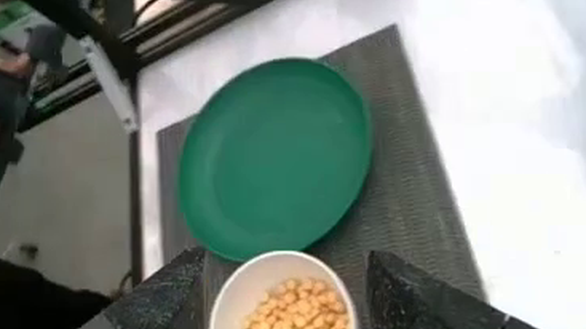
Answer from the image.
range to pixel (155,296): 8 centimeters
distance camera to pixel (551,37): 57 centimeters
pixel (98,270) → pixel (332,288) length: 178 centimeters
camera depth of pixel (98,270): 206 centimeters
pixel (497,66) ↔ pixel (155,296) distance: 57 centimeters
